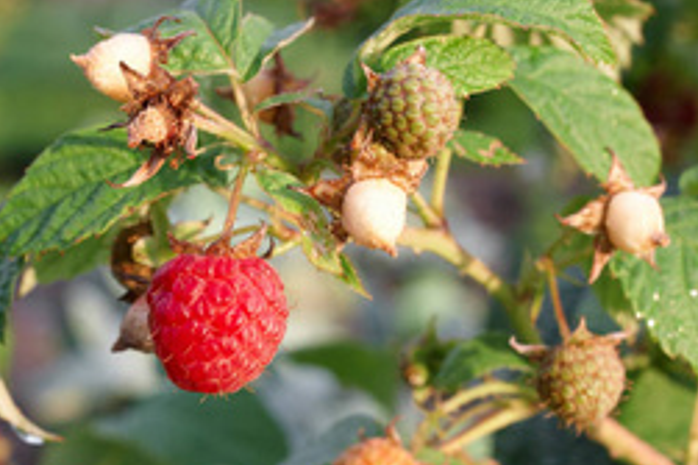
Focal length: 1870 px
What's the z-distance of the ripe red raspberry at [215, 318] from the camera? 0.26m.
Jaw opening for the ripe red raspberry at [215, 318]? 0.02m.
